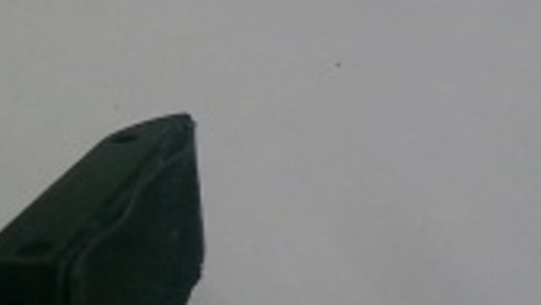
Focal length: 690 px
(1) Pixel (20, 290) or pixel (332, 61), farther from camera?
Solution: Pixel (332, 61)
(2) I want to know how far pixel (300, 103) is from the camera.
Solution: 23.5 cm
(3) How far is pixel (211, 300) from where the picture was taken?
Solution: 18.0 cm
